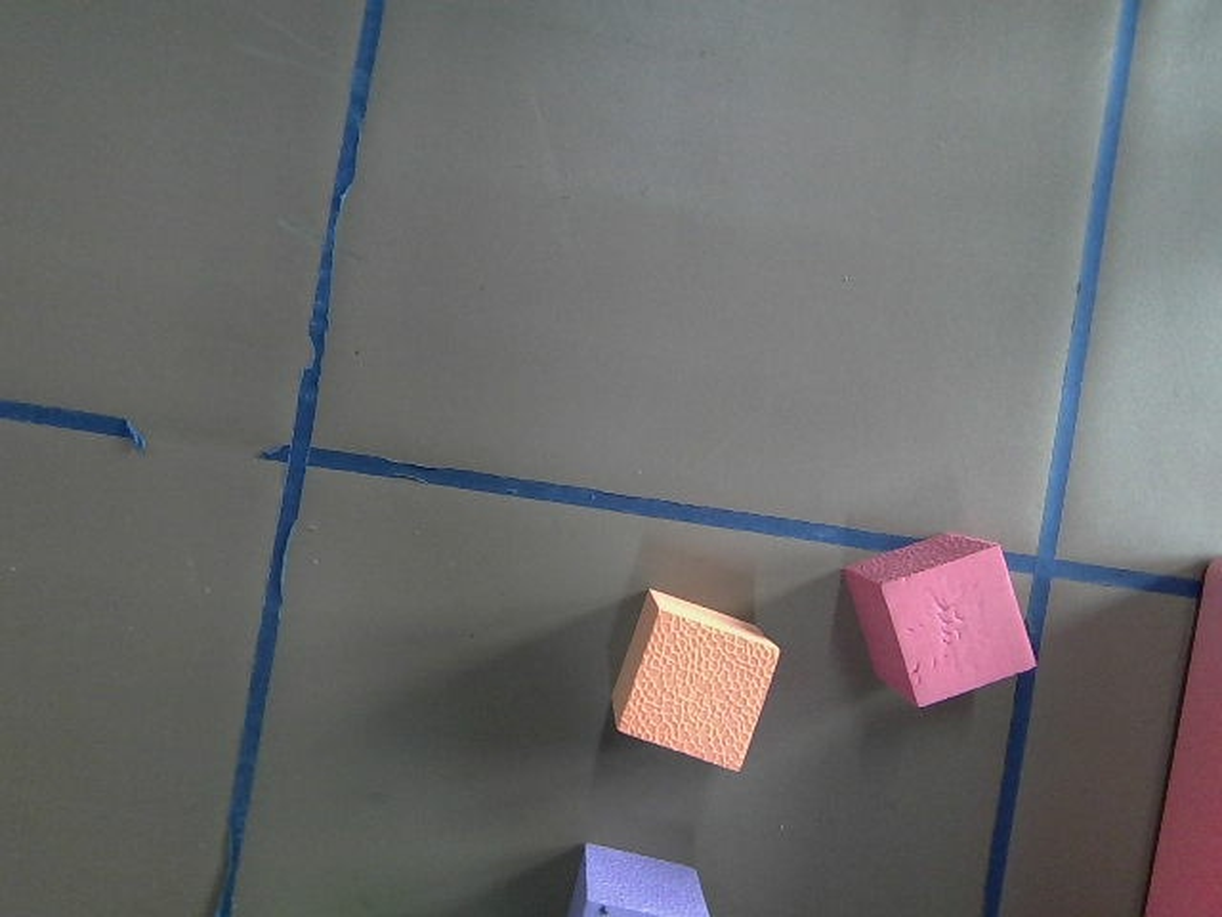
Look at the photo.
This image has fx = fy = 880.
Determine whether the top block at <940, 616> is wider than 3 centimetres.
Yes
